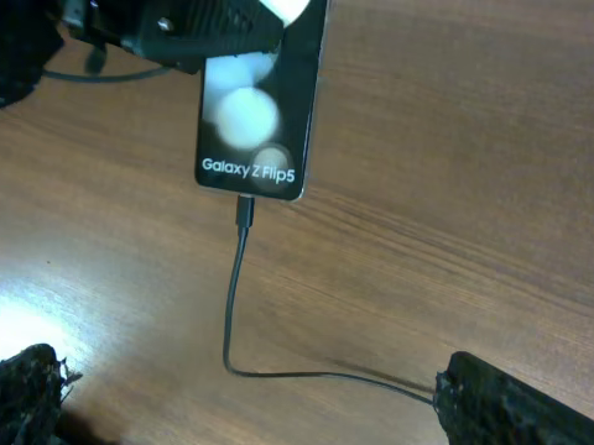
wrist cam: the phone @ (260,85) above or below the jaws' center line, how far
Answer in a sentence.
Looking through the wrist camera, the vertical separation between the gripper's forward line and the phone @ (260,85) is 1.9 inches up.
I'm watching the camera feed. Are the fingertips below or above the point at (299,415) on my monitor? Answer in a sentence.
In the frame, the fingertips are above the point at (299,415).
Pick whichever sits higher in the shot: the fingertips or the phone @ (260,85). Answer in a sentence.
The phone @ (260,85) is higher in the shot.
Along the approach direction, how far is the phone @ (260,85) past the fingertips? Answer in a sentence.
The forward offset of the phone @ (260,85) from the gripper's fingertips along the approach axis is 6.3 inches.
